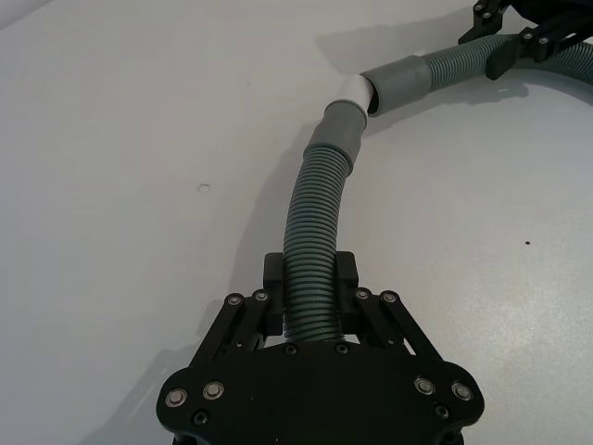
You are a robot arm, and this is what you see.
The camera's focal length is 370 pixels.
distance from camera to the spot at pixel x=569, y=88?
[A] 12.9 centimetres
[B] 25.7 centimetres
B

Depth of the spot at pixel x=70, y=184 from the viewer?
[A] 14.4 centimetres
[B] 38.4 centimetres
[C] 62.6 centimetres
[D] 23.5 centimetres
D

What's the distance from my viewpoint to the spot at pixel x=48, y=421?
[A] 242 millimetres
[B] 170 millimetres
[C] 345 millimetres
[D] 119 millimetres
B

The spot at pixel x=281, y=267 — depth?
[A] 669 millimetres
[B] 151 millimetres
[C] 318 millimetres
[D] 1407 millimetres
B

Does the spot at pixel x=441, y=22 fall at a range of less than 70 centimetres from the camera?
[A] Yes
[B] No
A

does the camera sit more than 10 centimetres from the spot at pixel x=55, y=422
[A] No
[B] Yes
B

